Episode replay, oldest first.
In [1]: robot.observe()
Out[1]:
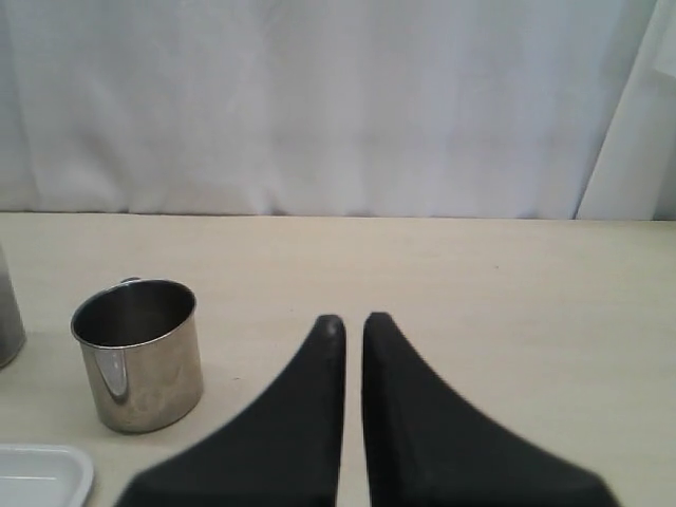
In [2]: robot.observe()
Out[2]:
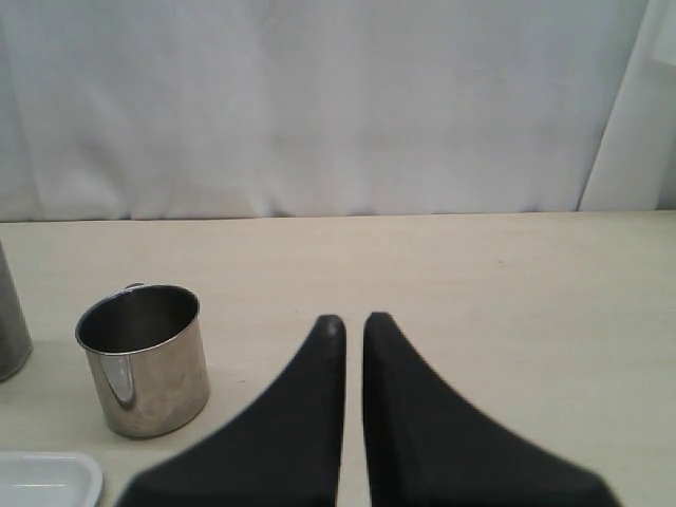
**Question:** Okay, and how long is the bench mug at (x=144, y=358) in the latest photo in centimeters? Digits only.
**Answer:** 11.4

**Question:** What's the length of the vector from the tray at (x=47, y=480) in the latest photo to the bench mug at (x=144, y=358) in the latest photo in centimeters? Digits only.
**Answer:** 10.1

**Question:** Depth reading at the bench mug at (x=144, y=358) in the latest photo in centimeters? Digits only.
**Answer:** 34.3

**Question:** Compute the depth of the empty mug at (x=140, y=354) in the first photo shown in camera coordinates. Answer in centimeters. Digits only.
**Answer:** 35.0

